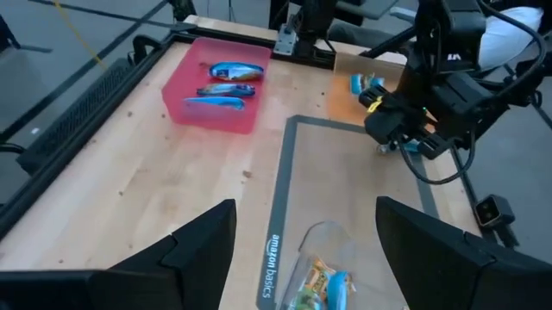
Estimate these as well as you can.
Find the depth of the point at <293, 175>. A rough figure will do.
0.52 meters

Find the depth of the point at <269, 282>. A rough figure will do.
0.38 meters

Find the depth of the point at <106, 62>. A rough figure will do.
2.17 meters

Find the depth of the point at <498, 50>. A rough figure will do.
1.06 meters

